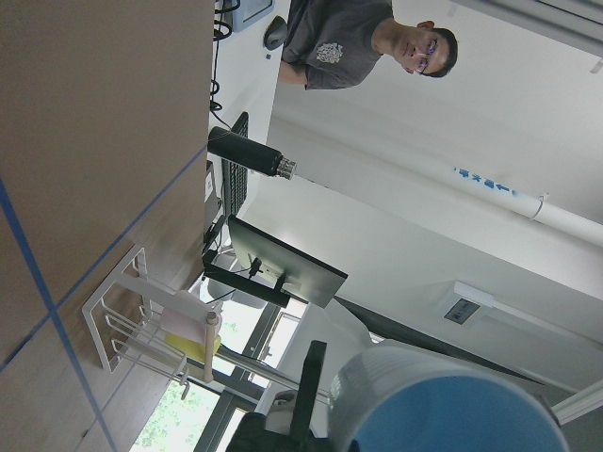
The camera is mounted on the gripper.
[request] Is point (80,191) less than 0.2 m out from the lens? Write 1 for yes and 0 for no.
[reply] 0
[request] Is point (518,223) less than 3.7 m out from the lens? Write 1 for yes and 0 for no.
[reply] 1
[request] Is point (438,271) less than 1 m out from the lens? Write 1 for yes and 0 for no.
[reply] 0
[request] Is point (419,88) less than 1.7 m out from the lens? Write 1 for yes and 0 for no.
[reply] 0
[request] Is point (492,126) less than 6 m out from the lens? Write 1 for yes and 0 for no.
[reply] 1
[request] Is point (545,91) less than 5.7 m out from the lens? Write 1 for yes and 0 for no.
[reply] 1
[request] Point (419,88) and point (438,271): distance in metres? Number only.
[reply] 1.09
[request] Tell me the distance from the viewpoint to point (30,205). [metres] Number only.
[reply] 0.43
